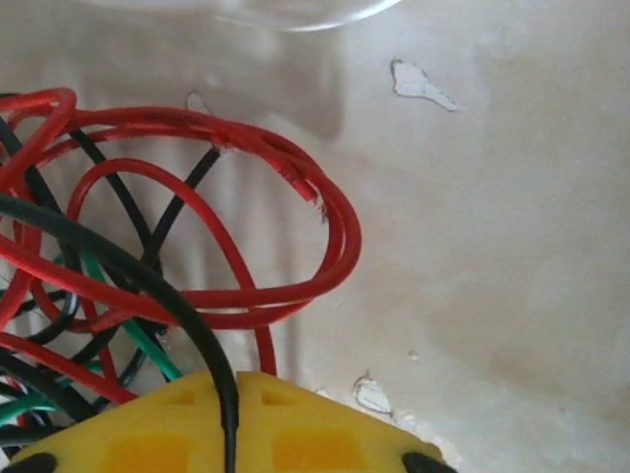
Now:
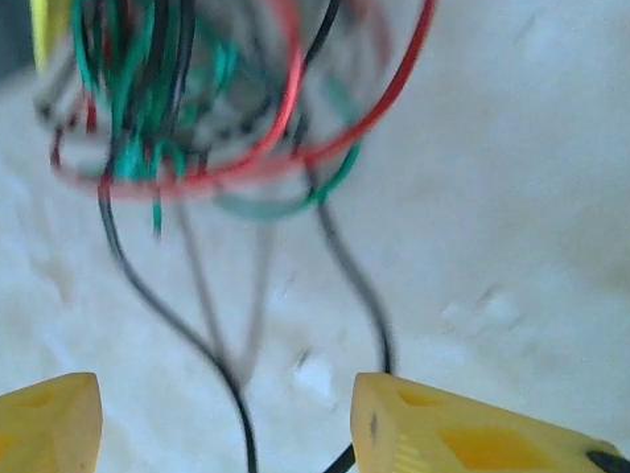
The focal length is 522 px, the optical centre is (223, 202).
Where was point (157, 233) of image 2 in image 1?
hidden
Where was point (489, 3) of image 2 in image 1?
[351, 37]
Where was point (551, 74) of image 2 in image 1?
[422, 126]
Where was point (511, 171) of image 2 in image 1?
[382, 240]
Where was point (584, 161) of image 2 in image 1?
[460, 232]
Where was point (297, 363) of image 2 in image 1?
hidden
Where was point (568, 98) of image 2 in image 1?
[442, 155]
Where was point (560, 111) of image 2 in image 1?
[433, 171]
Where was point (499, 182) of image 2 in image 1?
[370, 254]
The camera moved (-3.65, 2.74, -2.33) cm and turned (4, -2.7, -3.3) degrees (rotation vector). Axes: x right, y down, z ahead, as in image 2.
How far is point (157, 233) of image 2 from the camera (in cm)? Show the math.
Same point in image 1: hidden, so can't triangulate
Depth ≈ 18.7 cm
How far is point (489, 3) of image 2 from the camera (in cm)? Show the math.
Same point in image 1: (351, 37)
Lens distortion: small
Corrected for the turn = (351, 37) rotated by (-4, 2.7, 3.3) degrees = (383, 83)
Disparity in x = 383 - 489 = -106 px
Pixels from centre = 383 - 223 = 160 px
Depth = (focal length · move right - pixels from centre · move ahead) / disparity = (522 · (-3.65) - 160 · (-2.33)) / (-106) = (-1905.3 - (-372.8)) / (-106) = -1532.5 / (-106) = 14.5 cm
